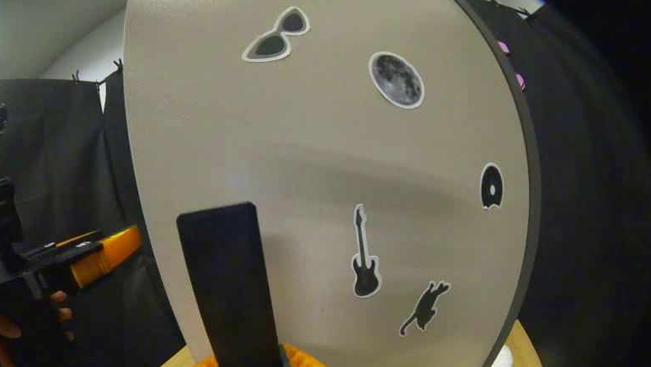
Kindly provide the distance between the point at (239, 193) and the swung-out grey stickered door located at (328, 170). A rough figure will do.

5 centimeters

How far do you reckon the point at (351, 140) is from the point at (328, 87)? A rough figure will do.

4 centimeters

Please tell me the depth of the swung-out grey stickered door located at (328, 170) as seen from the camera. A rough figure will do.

14 centimeters

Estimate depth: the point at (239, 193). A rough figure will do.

13 centimeters

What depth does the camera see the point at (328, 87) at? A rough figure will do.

15 centimeters

